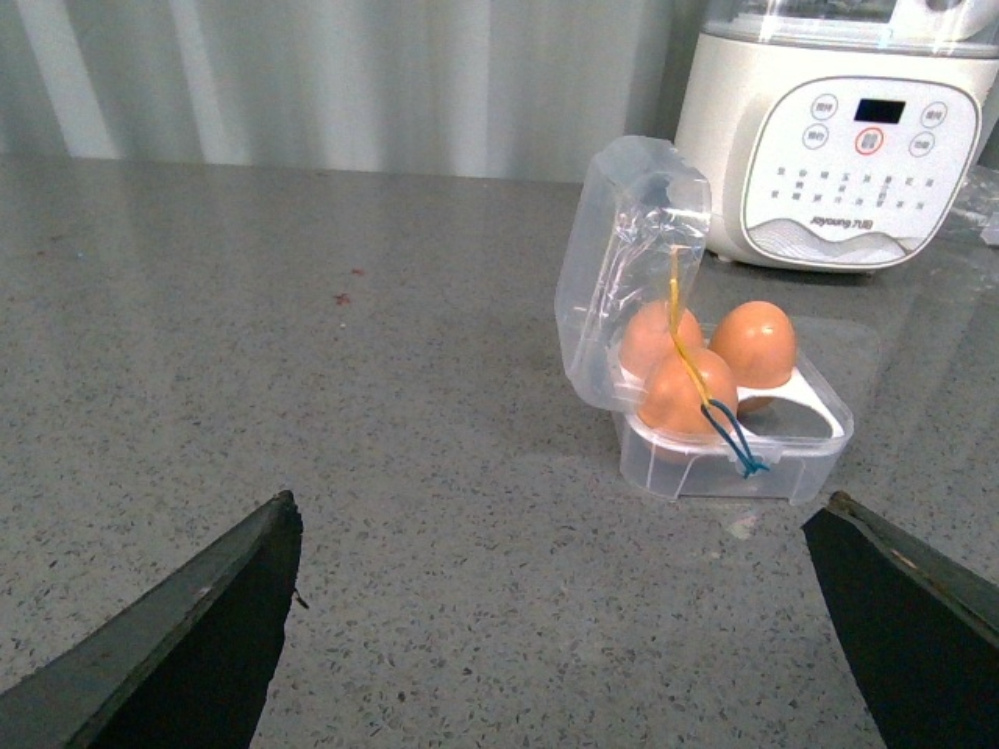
[INFO] the top egg at (x=754, y=339) lateral offset from jaws: right 113 mm
